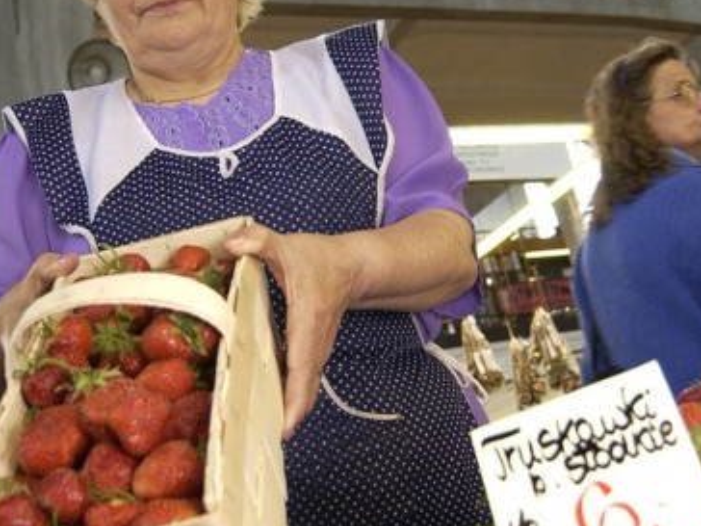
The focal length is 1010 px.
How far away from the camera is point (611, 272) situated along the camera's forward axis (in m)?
2.25

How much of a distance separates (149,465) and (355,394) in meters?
0.48

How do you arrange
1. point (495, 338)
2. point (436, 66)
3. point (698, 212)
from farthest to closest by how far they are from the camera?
point (495, 338), point (436, 66), point (698, 212)

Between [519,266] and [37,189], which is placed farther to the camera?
[519,266]

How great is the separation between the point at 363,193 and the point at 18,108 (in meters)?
0.51

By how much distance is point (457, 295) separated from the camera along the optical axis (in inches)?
55.7

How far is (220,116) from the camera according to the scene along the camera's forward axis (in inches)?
58.6

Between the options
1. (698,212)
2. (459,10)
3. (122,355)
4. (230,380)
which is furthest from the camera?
(459,10)

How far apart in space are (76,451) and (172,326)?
6.2 inches

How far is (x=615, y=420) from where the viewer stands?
0.84 meters

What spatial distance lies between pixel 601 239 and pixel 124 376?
150 cm

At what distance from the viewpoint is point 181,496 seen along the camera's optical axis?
92 centimetres

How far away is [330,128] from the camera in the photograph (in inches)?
56.7

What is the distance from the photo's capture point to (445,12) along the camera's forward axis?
30.7 feet

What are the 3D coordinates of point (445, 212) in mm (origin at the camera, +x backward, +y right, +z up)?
(-1368, 130, 68)

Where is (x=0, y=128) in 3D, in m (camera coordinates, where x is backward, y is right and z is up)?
(-6.63, -2.20, 0.85)

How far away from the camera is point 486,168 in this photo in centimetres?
684

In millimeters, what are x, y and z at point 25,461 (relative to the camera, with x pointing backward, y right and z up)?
(-986, -304, -187)

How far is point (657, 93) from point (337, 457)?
4.99 ft

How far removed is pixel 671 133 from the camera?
2.40m

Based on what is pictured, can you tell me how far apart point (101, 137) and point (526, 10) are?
28.6ft

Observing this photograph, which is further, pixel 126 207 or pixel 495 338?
pixel 495 338

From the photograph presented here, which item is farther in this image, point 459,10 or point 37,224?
point 459,10
